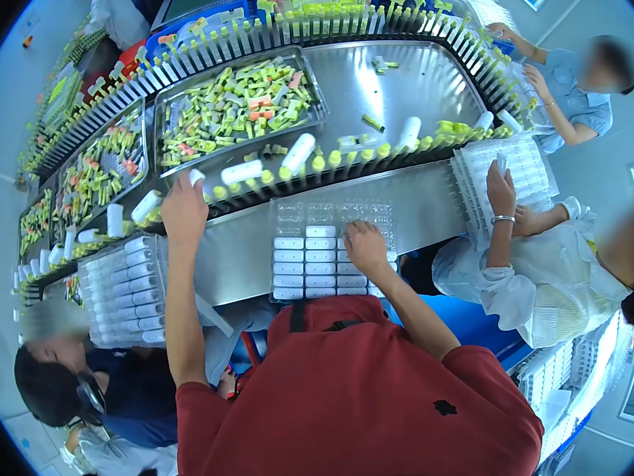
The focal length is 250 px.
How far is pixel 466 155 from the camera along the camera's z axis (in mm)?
558

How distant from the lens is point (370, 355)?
1.141ft

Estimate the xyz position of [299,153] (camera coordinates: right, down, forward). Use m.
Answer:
(-0.033, -0.154, 0.431)

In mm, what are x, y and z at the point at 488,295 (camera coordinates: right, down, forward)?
(399, 138, 465)

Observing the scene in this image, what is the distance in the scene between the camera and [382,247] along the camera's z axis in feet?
1.771

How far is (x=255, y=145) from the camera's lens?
2.248 ft

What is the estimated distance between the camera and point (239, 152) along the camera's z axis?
0.688m

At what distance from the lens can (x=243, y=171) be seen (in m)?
0.423

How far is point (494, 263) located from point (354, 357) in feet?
1.343

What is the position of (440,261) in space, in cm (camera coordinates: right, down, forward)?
(49.1, 9.7, 89.7)

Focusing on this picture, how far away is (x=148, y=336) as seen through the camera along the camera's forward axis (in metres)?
0.459

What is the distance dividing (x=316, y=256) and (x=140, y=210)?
0.437m

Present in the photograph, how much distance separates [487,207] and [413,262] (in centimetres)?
83.3

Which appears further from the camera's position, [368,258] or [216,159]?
[216,159]

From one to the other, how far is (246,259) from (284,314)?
7.34 inches

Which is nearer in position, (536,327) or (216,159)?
(536,327)

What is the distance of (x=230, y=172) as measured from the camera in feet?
1.395

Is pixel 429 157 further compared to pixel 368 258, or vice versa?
pixel 429 157

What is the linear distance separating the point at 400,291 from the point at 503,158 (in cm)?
39.6

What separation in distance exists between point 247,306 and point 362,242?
1.983 ft

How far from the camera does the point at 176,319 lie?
36.2cm
